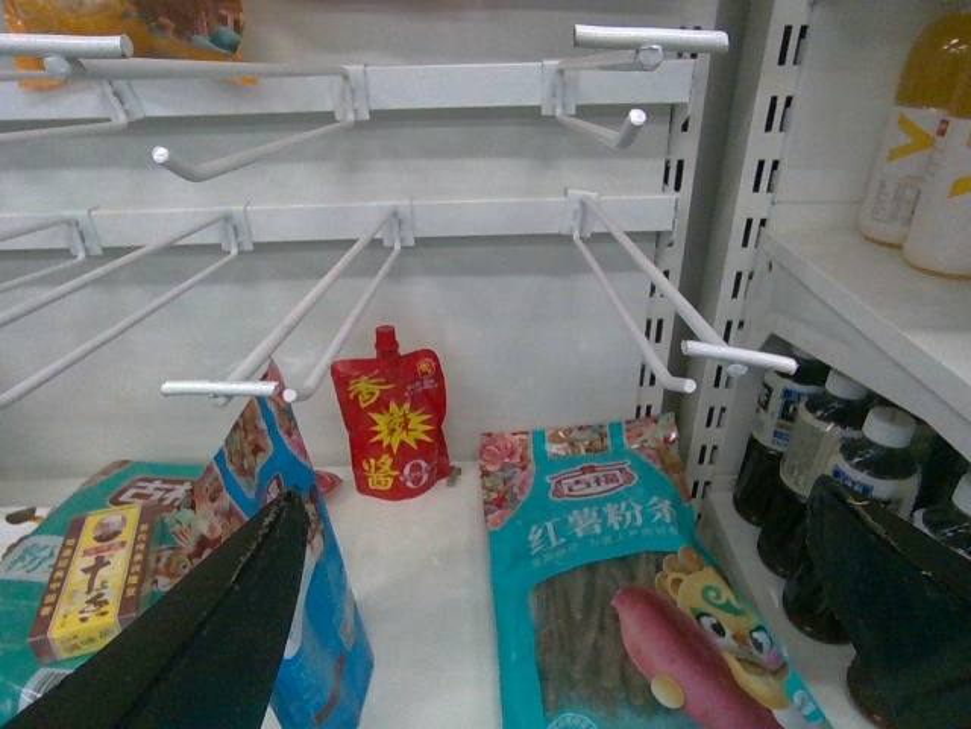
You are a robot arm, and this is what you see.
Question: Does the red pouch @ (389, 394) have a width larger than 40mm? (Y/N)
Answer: Y

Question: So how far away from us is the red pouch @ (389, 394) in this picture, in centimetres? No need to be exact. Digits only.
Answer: 55

